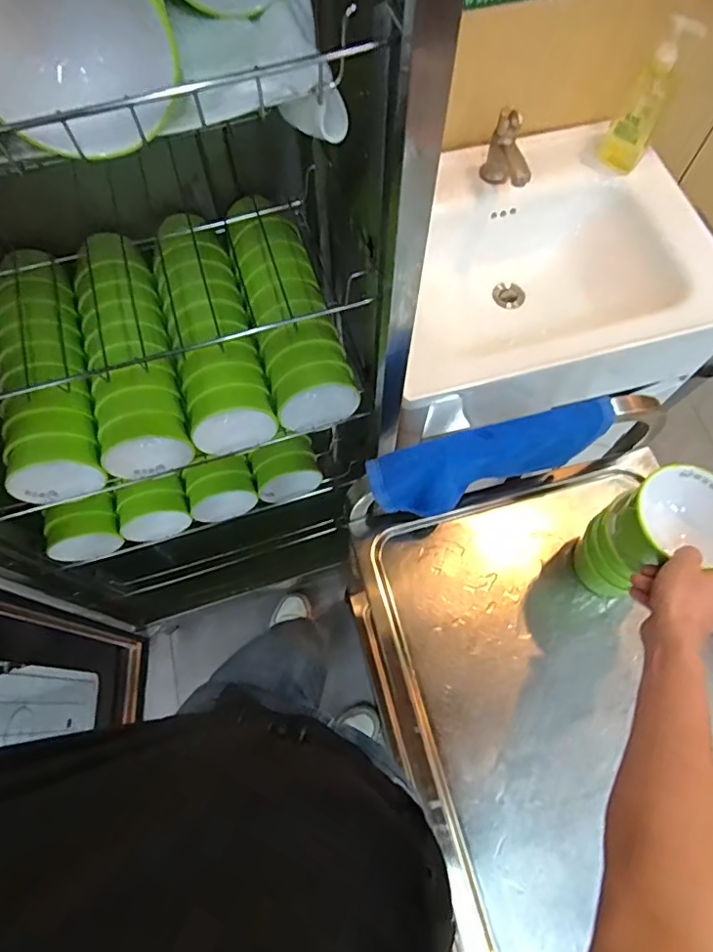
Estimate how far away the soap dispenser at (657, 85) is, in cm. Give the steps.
Endpoints: (694, 19), (608, 170)
Physical span: about 26.9 cm
Apparent span = sqrt((694 - 608)^2 + (170 - 19)^2) = 174 px
Focal length: about 550 px
Distance = focal length * physical span / apparent span = 550 * 26.9 / 174 = 85.0 cm
